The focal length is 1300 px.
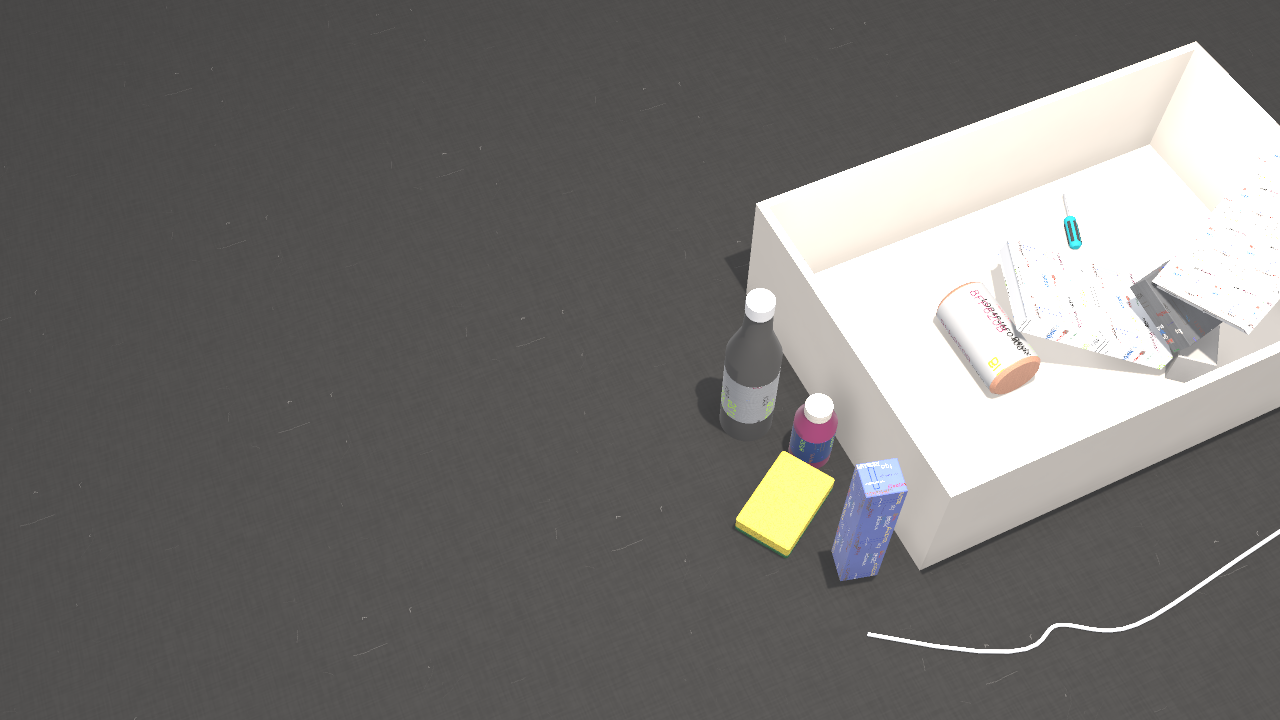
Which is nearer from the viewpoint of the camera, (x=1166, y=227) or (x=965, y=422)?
(x=965, y=422)

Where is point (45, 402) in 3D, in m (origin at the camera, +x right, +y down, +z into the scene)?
(-0.685, 0.049, 1.500)

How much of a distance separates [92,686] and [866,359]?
0.852 metres

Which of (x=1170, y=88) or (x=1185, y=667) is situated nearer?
(x=1185, y=667)

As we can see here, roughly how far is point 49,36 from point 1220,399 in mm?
1590

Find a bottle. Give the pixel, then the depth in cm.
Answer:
(814,431), 138.7 cm

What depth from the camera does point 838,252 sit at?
1.578 m

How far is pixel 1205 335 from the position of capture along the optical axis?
1.484 metres

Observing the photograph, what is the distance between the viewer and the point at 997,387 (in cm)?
146.7

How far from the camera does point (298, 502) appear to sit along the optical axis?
142.9 cm

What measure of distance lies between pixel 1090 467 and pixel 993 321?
20.6cm

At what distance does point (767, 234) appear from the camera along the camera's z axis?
4.727 feet

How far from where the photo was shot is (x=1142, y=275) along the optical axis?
1590 millimetres

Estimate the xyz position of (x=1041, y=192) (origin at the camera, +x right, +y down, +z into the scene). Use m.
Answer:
(0.513, -0.214, 1.663)

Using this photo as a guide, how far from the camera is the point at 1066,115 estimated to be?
61.34 inches

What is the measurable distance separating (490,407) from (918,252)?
56.2 centimetres

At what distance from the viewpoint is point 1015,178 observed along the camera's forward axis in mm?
1624

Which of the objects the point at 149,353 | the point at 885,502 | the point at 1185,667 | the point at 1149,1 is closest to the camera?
the point at 885,502
